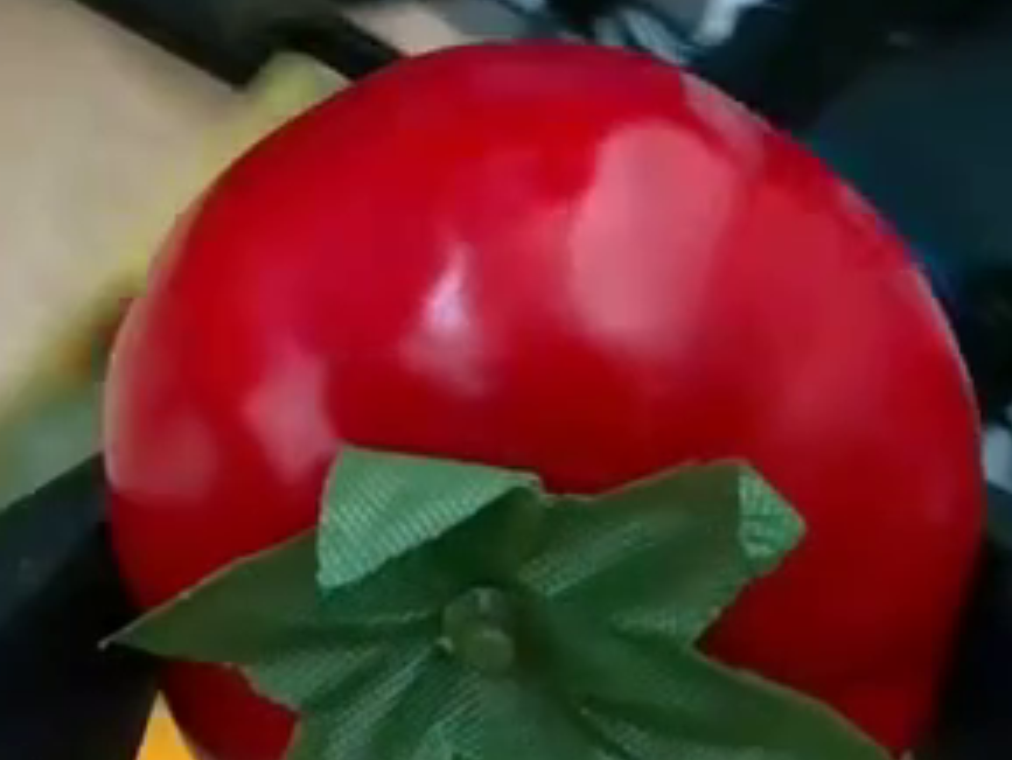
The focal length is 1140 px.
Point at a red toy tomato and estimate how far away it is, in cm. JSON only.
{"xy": [523, 267], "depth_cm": 7.0}
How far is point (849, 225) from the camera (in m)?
0.08
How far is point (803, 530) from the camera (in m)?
0.07
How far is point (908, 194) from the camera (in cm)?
99.7
